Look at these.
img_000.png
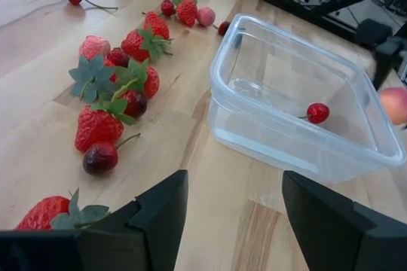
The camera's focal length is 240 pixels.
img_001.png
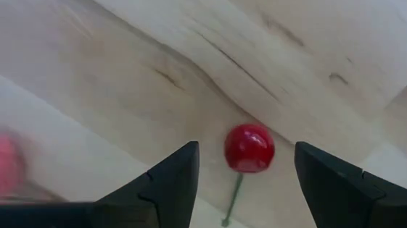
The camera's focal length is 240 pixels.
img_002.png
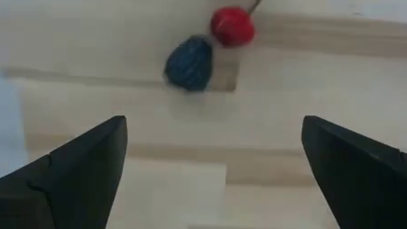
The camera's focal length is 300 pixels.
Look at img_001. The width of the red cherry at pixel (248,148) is 2 cm.
